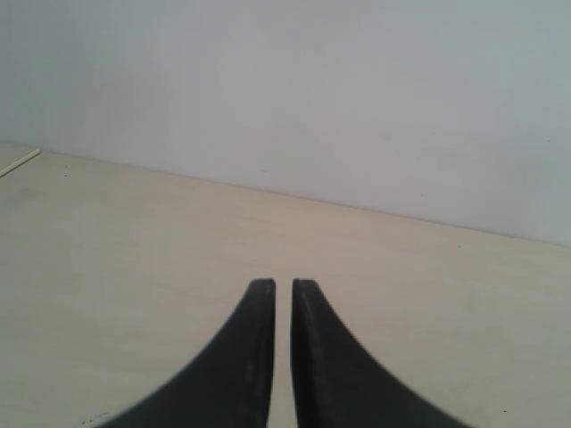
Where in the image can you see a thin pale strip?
(20, 163)

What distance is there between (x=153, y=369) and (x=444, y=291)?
33.4cm

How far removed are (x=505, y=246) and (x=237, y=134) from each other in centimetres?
42.5

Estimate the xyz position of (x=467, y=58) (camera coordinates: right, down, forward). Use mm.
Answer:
(235, -174, 568)

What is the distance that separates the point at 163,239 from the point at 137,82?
25.1 centimetres

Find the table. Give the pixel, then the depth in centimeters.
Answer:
[125,242], 50.1 centimeters

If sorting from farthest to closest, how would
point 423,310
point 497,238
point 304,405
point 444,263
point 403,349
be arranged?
point 497,238 → point 444,263 → point 423,310 → point 403,349 → point 304,405

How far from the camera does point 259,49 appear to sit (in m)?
0.591

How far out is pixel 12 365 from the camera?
0.335 metres

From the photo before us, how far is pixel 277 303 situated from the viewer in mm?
446

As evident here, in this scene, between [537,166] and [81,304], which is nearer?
[81,304]

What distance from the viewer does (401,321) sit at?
0.452 meters

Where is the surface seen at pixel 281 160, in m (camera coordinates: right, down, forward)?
(-0.004, -0.052, 0.664)

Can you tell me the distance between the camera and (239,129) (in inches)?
25.51

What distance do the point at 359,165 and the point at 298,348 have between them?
569mm

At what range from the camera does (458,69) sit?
1.886ft

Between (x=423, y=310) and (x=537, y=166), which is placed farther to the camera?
(x=537, y=166)

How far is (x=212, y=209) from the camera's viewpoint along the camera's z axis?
608mm

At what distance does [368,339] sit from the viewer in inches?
16.60
